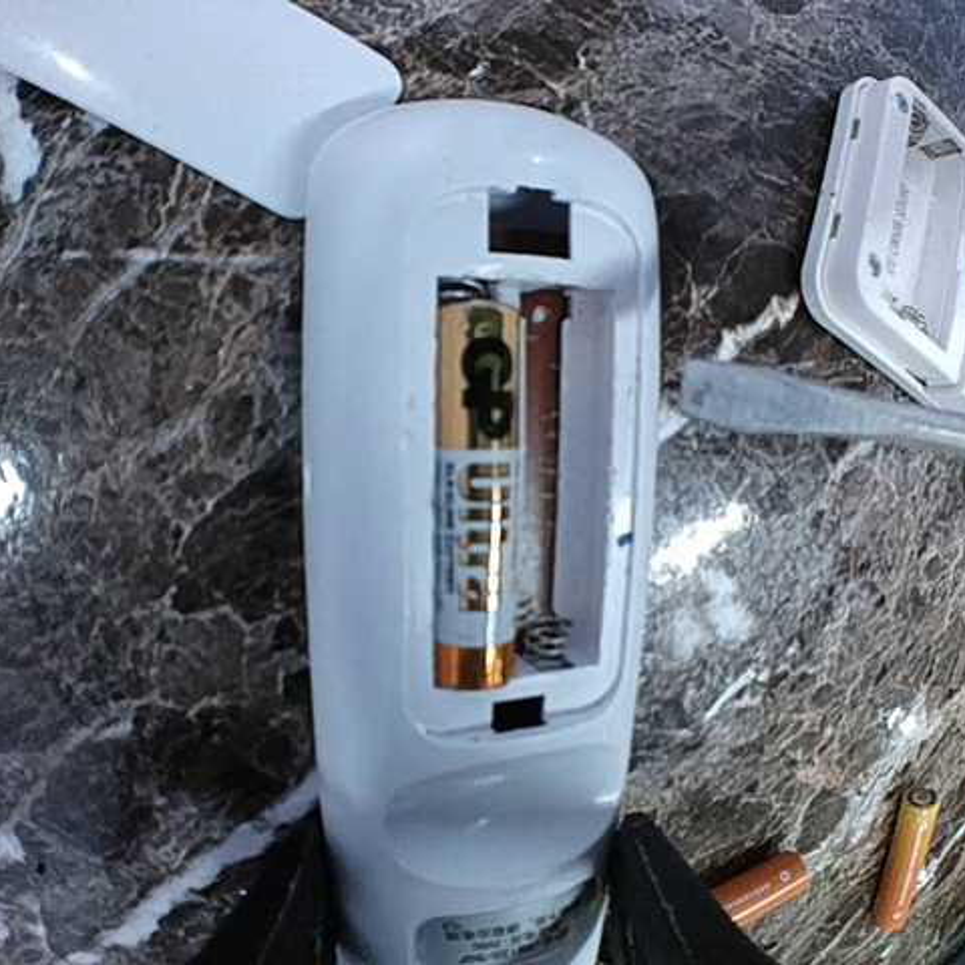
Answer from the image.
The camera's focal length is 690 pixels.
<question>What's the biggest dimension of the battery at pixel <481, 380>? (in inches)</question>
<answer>1.7 in</answer>
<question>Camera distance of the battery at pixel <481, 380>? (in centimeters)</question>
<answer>7.1 cm</answer>
